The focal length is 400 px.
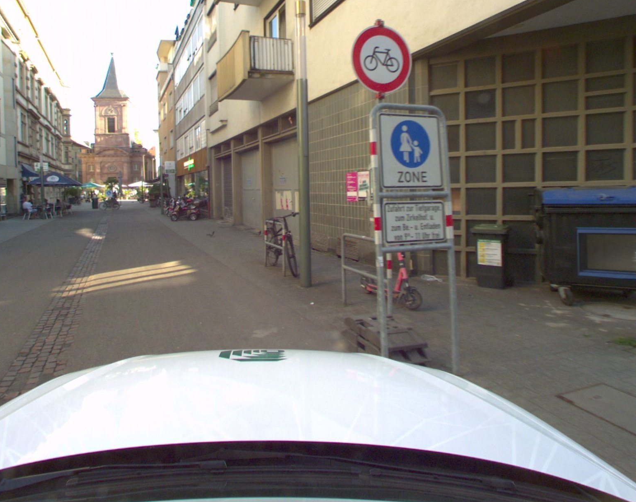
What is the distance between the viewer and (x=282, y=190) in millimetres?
12926

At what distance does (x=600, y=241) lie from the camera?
555 cm

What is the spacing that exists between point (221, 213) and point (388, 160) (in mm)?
17632

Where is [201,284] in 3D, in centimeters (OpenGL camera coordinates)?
(-201, -57, -665)

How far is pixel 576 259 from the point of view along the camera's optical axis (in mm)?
5536

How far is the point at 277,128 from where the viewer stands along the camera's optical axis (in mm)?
12114

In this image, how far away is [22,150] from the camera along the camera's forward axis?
25.8 metres

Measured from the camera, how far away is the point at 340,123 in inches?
340

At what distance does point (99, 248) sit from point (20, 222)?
1360 centimetres

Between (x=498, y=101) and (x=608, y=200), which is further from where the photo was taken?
(x=498, y=101)

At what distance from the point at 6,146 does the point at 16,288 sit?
74.4 ft

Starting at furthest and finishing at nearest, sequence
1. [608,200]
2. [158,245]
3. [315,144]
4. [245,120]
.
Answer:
[245,120]
[158,245]
[315,144]
[608,200]

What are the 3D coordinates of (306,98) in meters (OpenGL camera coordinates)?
(-0.22, 2.37, -6.11)

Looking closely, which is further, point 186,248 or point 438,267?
point 186,248

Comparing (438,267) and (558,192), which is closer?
(558,192)

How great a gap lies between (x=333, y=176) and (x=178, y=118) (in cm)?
2394

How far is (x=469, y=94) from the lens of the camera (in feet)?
21.9

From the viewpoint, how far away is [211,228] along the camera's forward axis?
1611 cm

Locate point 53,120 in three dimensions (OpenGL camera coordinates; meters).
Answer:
(-30.33, 14.48, -39.83)

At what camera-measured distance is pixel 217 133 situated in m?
18.1

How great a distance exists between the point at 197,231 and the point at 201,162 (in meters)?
7.50

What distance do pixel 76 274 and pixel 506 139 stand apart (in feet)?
26.3

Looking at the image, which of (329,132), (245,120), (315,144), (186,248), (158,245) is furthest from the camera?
(245,120)
